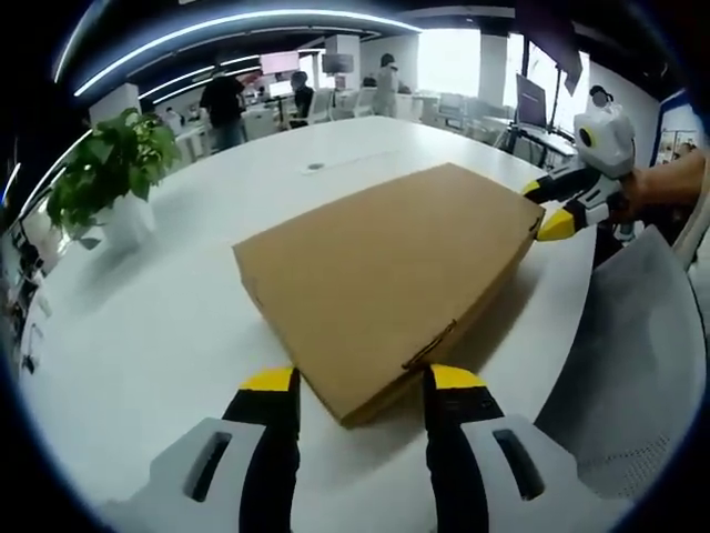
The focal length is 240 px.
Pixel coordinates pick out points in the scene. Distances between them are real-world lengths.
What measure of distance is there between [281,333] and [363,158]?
0.552m

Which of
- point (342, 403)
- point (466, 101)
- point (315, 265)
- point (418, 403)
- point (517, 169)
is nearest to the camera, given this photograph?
point (342, 403)

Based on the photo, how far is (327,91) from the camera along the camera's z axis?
2.213 meters

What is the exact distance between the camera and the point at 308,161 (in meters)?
0.567

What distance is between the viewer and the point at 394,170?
0.503 metres

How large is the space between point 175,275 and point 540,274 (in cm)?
54.3

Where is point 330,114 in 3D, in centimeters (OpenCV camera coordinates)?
(-42.2, -185.7, 246.4)

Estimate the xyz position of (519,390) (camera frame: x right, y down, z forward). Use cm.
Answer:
(14.8, 11.9, 16.2)

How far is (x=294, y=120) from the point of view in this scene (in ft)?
7.386

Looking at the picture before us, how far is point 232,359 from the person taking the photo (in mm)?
193

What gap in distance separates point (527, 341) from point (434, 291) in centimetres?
16.5

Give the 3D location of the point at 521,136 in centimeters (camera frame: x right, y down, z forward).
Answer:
(64.9, -52.8, 69.2)

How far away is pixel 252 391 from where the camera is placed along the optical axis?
8.1 cm

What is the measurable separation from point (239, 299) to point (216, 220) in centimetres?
22.3

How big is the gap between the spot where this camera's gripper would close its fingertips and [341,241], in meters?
0.079

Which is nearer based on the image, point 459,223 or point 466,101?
point 459,223

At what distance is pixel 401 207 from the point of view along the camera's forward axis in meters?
0.200

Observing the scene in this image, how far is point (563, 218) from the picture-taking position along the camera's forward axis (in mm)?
173

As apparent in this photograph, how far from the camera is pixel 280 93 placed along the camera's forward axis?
2.489m

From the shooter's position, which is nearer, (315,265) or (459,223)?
(315,265)

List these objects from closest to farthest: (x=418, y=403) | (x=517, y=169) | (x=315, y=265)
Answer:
(x=315, y=265)
(x=418, y=403)
(x=517, y=169)

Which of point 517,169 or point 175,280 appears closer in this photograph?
point 175,280

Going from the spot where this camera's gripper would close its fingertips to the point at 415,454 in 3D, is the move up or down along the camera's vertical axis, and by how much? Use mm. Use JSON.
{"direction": "down", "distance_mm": 97}

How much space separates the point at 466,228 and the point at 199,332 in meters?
0.295

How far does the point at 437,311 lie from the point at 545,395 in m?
0.176

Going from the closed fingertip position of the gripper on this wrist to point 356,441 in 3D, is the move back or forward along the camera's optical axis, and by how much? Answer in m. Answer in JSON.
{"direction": "forward", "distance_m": 0.022}

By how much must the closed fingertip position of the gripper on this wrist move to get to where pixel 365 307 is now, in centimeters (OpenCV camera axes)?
(0.3, -2.8, 0.0)
